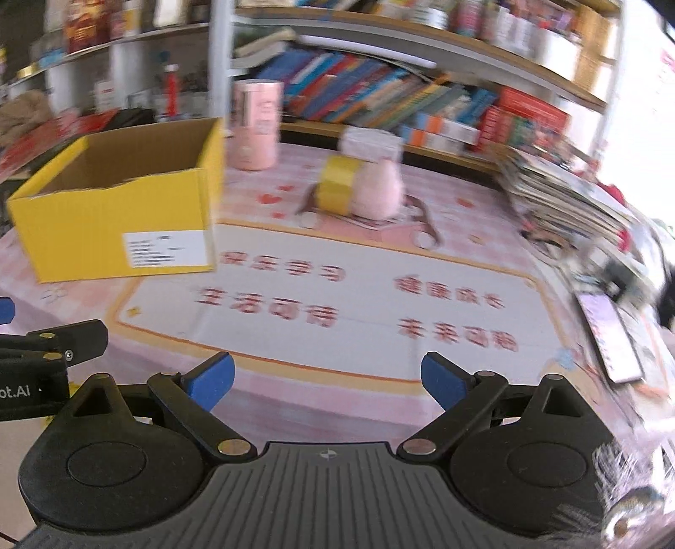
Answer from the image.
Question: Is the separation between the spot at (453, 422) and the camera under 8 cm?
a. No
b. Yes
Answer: b.

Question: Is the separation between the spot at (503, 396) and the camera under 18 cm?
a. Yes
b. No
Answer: a.

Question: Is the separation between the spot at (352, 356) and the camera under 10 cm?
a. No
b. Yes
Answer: a.

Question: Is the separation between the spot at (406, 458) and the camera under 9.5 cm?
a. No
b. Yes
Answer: b.

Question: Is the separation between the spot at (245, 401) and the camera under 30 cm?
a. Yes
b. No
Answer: a.

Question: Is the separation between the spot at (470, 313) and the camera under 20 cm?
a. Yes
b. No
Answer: b.

